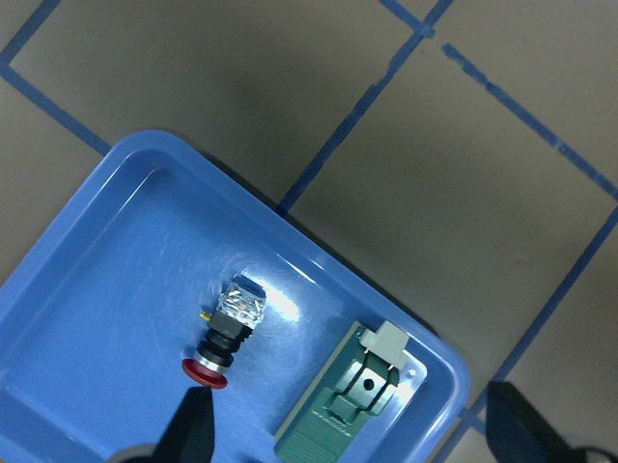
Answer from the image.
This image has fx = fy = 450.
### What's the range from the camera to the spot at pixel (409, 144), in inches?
about 14.1 inches

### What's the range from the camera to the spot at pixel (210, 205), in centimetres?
about 34.2 centimetres

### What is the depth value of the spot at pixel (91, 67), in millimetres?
about 335 millimetres

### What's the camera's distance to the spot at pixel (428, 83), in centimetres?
about 36.0 centimetres

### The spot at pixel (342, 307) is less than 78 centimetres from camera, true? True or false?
true

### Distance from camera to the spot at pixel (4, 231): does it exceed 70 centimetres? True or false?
false

